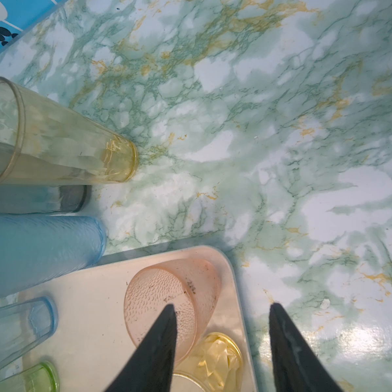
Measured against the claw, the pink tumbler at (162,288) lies left.
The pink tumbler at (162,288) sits 17.8 cm from the camera.
